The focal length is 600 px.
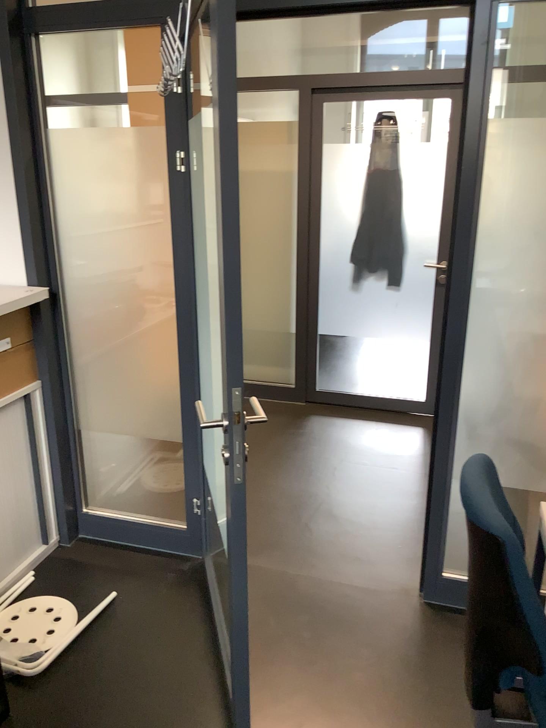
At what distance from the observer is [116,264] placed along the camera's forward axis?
2383 millimetres

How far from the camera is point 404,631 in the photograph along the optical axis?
218cm

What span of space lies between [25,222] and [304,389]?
7.97 ft

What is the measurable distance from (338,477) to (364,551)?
0.67 metres

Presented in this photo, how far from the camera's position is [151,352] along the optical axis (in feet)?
8.02

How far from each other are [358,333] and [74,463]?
2141mm

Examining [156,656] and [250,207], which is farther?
[250,207]

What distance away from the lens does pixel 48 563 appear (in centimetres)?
258

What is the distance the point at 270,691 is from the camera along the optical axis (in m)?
1.94

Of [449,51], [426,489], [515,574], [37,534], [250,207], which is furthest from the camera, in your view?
[250,207]

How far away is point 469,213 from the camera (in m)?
1.91

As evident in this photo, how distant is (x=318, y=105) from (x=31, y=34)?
2013mm

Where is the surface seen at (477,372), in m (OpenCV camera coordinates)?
(0.71, 0.06, 2.08)

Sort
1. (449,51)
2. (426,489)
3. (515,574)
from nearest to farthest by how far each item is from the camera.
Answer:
(515,574)
(426,489)
(449,51)

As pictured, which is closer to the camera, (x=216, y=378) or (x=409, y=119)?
(x=216, y=378)

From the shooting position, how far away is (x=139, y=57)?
384 cm

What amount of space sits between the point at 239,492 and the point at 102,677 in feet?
3.24

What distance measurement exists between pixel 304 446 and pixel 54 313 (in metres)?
1.77

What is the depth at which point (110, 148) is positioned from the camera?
7.35 ft

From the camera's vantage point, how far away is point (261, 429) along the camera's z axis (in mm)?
3893

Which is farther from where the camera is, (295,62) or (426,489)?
(295,62)

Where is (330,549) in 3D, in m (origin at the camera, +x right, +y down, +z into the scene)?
(0.25, 0.85, 2.66)

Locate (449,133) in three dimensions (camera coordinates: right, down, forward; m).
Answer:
(0.55, -0.69, 1.89)
